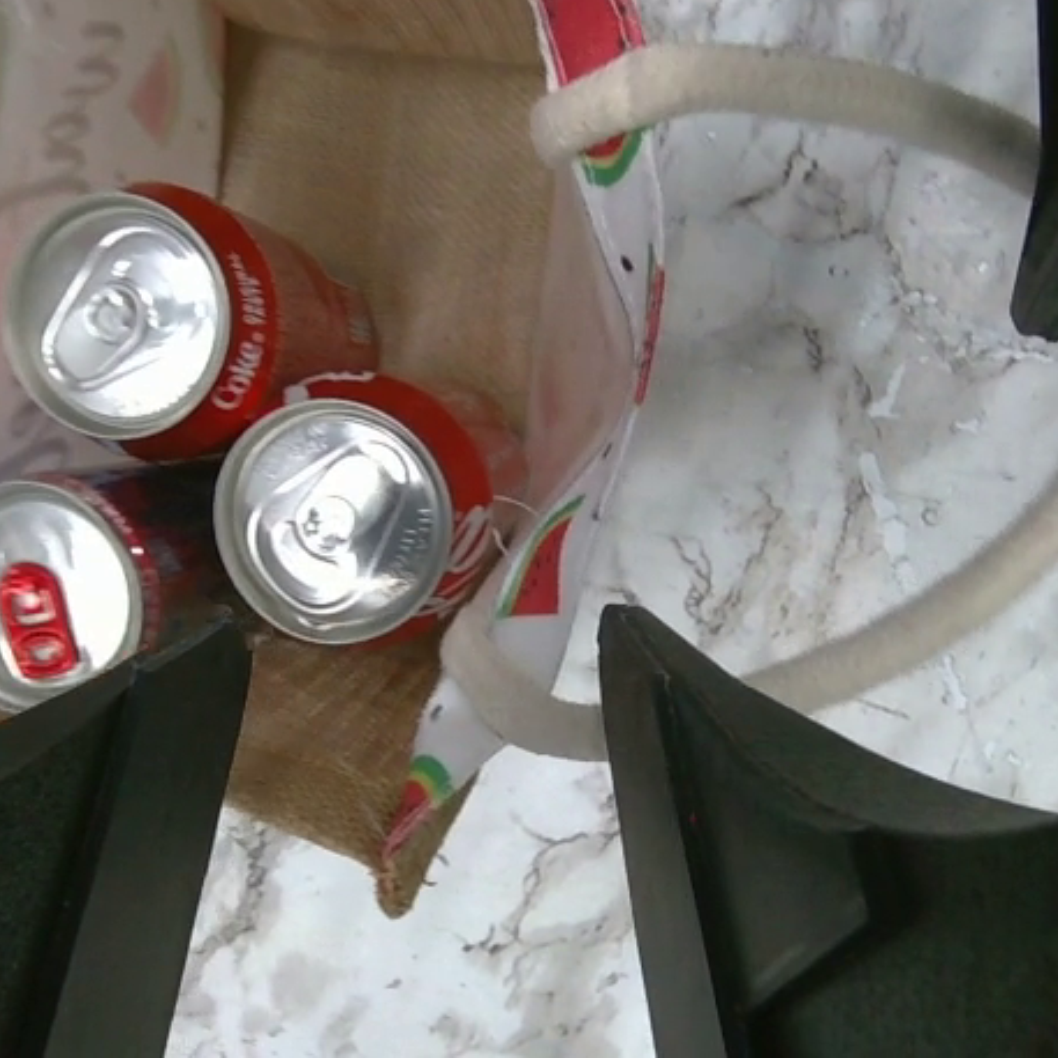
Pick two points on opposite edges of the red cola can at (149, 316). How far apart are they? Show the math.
True size ≈ 6.4 cm
Endpoints: (26, 252), (284, 388)
Size in the image = √((284 − 26)² + (388 − 252)²) = 292 px
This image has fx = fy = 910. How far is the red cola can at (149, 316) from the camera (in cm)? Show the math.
Distance = focal length × true size / size in the image = 910 × 6.4 / 292 = 19.9 cm
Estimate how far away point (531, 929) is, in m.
0.33
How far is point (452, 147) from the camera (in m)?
0.29
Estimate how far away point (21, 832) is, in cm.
7.3
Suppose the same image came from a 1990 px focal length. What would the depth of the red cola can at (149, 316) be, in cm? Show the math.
Distance = focal length × true size / size in the image = 1990 × 6.4 / 292 = 43.6 cm
